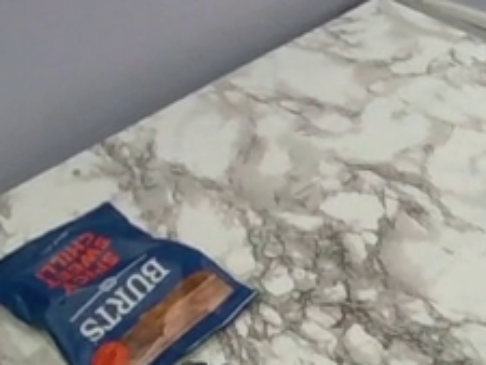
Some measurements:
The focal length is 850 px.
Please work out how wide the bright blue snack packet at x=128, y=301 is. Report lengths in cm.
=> about 11.3 centimeters
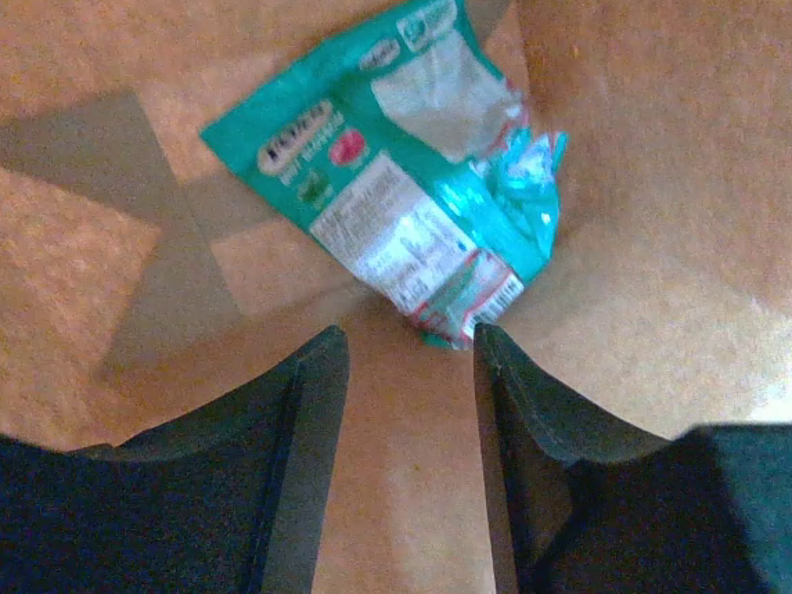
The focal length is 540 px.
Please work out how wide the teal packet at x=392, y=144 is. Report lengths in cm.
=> about 12.0 centimeters
